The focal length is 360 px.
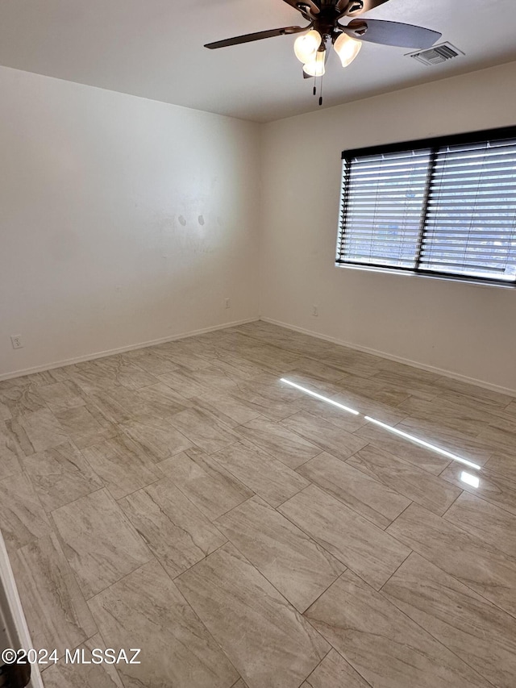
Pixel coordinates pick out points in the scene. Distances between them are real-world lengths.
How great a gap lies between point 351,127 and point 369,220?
0.92m

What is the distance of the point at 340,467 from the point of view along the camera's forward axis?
210cm

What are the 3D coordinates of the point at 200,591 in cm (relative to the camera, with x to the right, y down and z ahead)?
(-23, 97, 139)

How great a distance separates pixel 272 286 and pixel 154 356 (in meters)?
1.90

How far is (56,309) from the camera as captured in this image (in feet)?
11.0

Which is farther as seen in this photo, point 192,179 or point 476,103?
point 192,179

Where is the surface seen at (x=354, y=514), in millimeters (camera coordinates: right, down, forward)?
(477, 847, 1763)

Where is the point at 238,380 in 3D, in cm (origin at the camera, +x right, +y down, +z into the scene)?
(-18, 33, 323)

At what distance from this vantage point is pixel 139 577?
1440 millimetres

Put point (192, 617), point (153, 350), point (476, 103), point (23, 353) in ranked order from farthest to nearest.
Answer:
1. point (153, 350)
2. point (23, 353)
3. point (476, 103)
4. point (192, 617)

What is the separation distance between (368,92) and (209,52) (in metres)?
1.57

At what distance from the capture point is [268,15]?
6.49ft

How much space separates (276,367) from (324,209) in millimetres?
1871

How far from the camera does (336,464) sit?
6.97 ft

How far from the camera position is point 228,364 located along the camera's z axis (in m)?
3.56

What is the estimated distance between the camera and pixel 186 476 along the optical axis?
6.59 feet

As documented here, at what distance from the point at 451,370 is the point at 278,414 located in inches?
70.1

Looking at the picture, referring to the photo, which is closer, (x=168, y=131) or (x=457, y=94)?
(x=457, y=94)

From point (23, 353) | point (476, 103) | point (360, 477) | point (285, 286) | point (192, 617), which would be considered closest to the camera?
point (192, 617)

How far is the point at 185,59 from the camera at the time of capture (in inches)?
98.8

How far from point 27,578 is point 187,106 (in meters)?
4.06

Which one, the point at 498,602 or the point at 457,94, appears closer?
the point at 498,602

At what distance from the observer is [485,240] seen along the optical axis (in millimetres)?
2910
